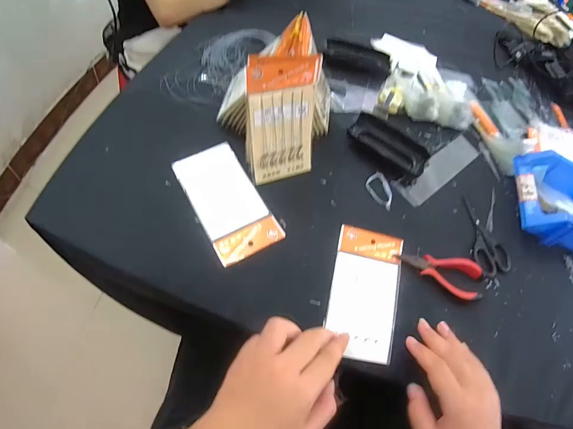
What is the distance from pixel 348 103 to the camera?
0.49 m

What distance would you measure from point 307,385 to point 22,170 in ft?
4.18

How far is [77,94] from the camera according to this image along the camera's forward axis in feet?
3.91

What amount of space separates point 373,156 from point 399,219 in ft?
0.29

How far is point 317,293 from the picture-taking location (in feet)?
1.16

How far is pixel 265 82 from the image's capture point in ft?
1.09

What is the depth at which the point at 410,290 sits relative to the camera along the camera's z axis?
0.37 m

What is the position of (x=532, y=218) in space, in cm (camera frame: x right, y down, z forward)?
(32.8, -0.1, 40.1)

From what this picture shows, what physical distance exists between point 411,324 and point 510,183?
11.70 inches

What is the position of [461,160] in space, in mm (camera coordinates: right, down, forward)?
(253, -82, 477)

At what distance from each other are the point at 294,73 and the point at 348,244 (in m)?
0.19

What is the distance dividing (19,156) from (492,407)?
1.43 metres

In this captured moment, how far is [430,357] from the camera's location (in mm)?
296

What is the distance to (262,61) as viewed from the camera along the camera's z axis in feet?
1.06

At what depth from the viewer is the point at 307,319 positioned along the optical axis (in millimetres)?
343

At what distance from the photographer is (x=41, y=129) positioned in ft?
3.55

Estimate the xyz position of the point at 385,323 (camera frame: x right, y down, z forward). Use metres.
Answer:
(0.103, 0.113, 0.352)

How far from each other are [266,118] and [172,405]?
0.42 meters
